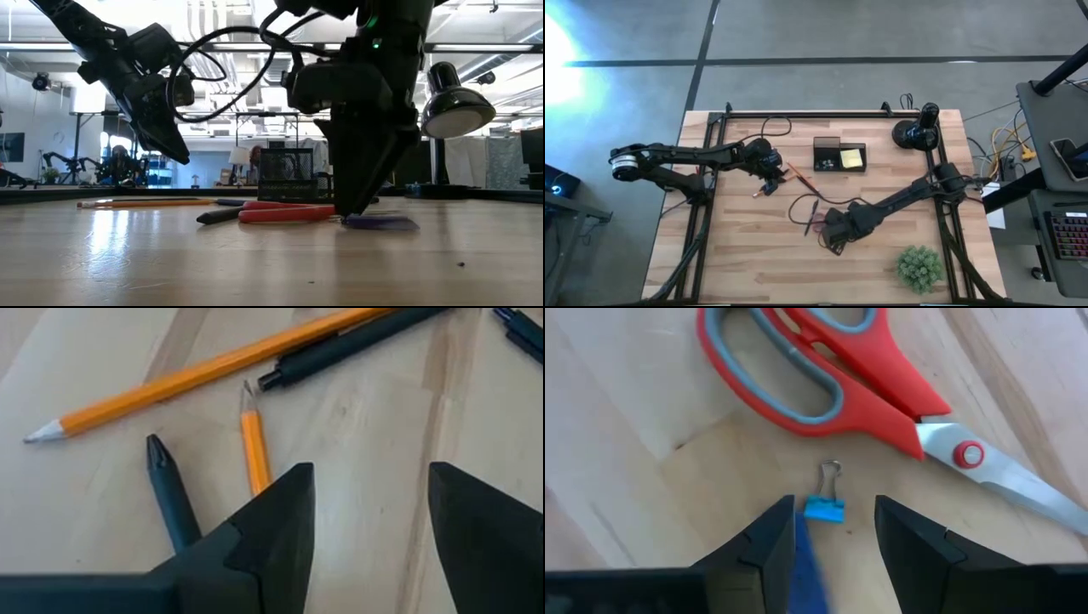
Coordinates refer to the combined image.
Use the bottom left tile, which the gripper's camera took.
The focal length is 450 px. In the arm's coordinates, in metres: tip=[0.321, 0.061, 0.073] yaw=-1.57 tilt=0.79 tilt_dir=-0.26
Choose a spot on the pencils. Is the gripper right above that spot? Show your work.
Pencils: at (231, 362)
Going straight down, the gripper lands at: (315, 523)
Gap right in the picture ≈ -0.036 m
Gap up in the picture ≈ 0.058 m
Picture right, in the arm's axes = (cos(yaw), sin(yaw)) = (cos(-1.57), sin(-1.57)) = (0.001, -1.000)
Picture up, in the arm's axes = (-sin(yaw), cos(yaw)) = (1.000, 0.001)
Move = gap right * picture right + gap up * picture up = -0.036 * (0.001, -1.000) + 0.058 * (1.000, 0.001) = (0.058, 0.036) m
Goal = tip + move = (0.321, 0.061) + (0.058, 0.036) = (0.379, 0.097) m
Length of the move = sqrt(0.058^2 + 0.036^2) = 0.068 m
Lined up (within 0.02 m)? 0.068 >= 0.02, so no
